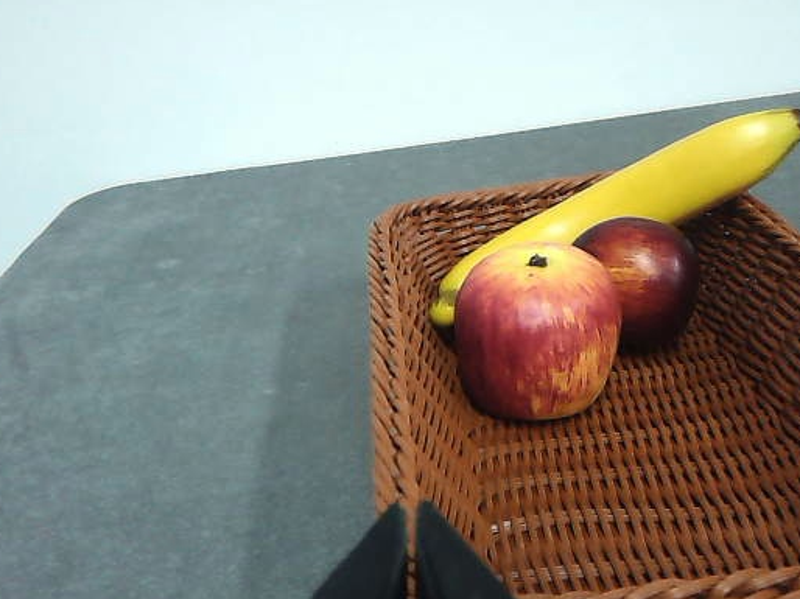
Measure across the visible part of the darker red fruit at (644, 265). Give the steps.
Actual size ≈ 5.7 cm
Edge pixels: (622, 219), (676, 331)
Apparent size = sqrt((676 - 622)^2 + (331 - 219)^2) = 124 px
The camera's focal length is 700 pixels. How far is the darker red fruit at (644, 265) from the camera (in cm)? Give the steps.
Depth = focal length * actual size / apparent size = 700 * 5.7 / 124 = 32.2 cm
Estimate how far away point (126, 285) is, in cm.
49.2
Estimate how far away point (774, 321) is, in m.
0.308
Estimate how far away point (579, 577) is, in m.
0.239
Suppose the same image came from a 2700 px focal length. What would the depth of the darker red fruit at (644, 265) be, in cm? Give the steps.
Depth = focal length * actual size / apparent size = 2700 * 5.7 / 124 = 124.1 cm
